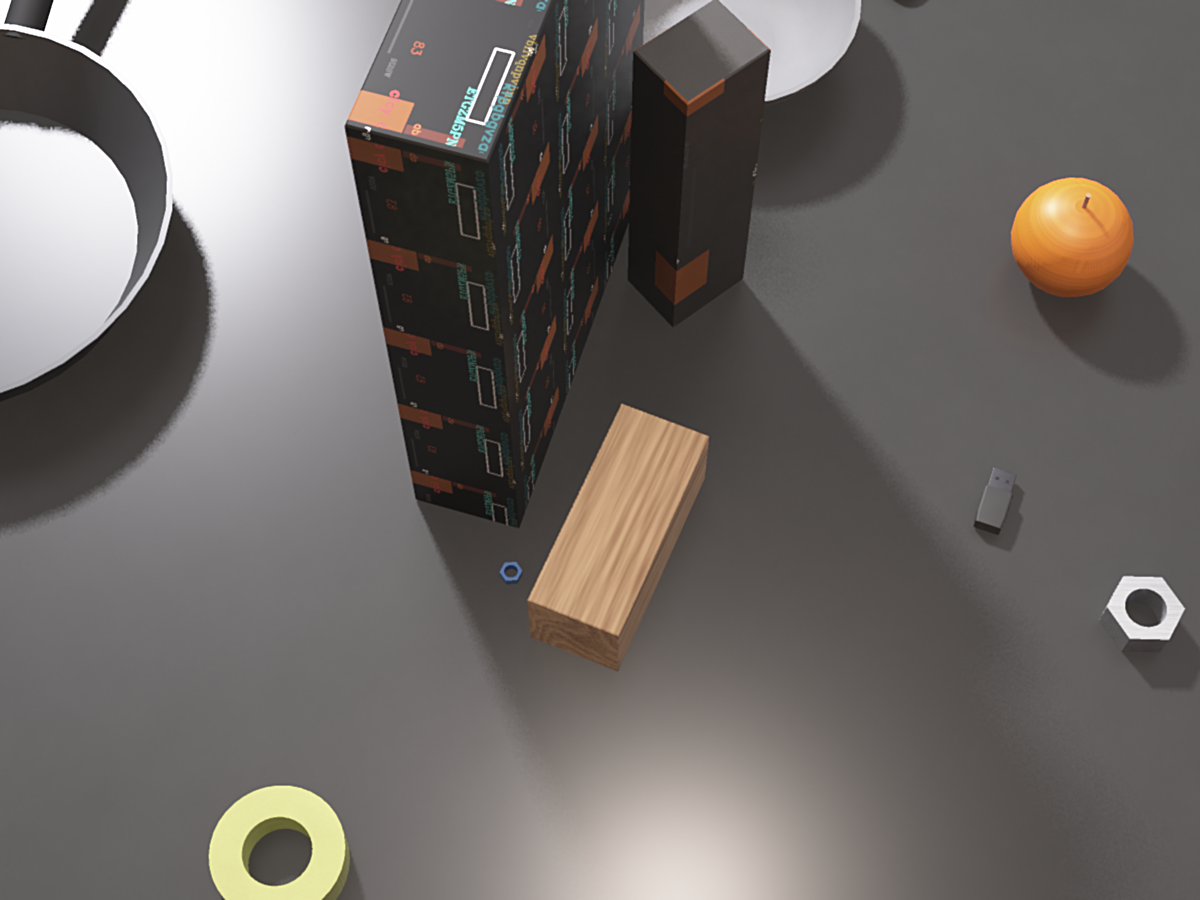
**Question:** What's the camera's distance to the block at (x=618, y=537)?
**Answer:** 919 mm

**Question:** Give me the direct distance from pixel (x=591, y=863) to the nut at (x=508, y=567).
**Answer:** 152 mm

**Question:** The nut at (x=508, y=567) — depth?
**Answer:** 960 mm

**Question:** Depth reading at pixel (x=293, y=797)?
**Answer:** 890 mm

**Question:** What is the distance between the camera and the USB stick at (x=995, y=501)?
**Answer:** 970 mm

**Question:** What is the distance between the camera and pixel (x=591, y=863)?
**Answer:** 895 mm

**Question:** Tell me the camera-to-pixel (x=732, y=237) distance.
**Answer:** 991 mm

